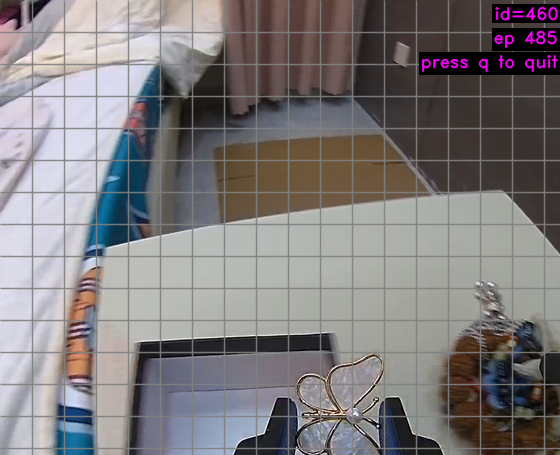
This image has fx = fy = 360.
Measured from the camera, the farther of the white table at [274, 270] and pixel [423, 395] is the white table at [274, 270].
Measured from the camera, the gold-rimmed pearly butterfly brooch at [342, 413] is 11.9 centimetres away.
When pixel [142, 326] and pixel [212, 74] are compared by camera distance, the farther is pixel [212, 74].
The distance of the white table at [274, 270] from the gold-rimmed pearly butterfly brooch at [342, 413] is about 17.7 centimetres.
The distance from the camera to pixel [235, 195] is 114.8 centimetres.
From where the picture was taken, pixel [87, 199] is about 38.6 centimetres away.
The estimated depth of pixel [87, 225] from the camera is 35.1 centimetres.
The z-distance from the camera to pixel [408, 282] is 28.0 centimetres.
